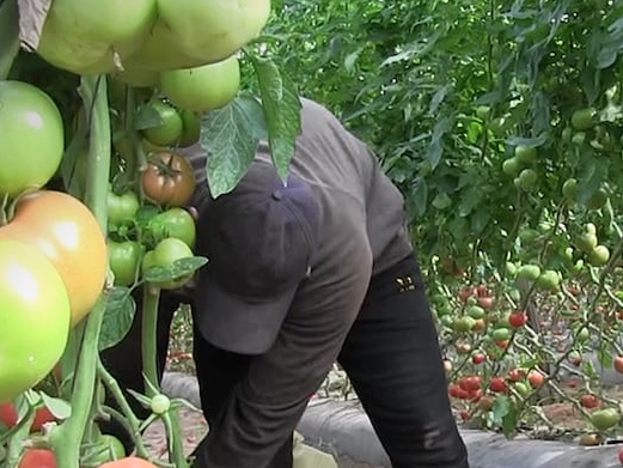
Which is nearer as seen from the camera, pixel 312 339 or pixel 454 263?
pixel 312 339

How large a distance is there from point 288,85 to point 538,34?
192 cm

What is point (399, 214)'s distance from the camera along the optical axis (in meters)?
2.44

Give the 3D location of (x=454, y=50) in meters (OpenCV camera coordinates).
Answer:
(0.50, -0.64, 3.62)

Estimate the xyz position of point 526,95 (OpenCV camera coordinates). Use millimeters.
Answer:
(691, -448, 3327)

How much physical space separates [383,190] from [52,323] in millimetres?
1849

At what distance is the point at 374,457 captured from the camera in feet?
17.8

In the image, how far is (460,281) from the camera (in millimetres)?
5746

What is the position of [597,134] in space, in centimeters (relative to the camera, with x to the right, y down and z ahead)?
(84, -29, 300)

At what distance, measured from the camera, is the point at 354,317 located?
2153mm

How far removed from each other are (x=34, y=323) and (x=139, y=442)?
420 mm

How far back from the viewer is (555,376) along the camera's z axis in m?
5.07

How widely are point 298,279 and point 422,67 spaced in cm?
230

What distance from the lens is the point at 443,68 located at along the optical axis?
3.73 meters

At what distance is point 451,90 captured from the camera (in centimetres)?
378

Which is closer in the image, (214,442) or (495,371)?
(214,442)

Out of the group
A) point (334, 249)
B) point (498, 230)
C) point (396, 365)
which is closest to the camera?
point (334, 249)

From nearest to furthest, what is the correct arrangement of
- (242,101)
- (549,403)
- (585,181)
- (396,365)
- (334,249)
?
(242,101)
(334,249)
(396,365)
(585,181)
(549,403)

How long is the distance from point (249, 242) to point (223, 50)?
1.07m

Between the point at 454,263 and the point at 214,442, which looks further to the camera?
the point at 454,263

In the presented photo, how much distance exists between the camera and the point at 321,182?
6.81 ft

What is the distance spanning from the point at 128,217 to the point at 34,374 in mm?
543

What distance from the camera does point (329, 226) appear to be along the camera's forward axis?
2.03 m
